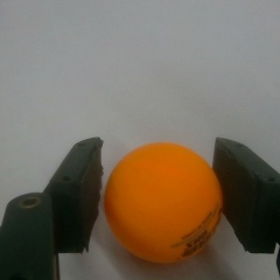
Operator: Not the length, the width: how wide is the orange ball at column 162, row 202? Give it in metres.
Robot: 0.035 m
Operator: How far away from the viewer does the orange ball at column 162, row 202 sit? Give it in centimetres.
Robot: 7.3 cm
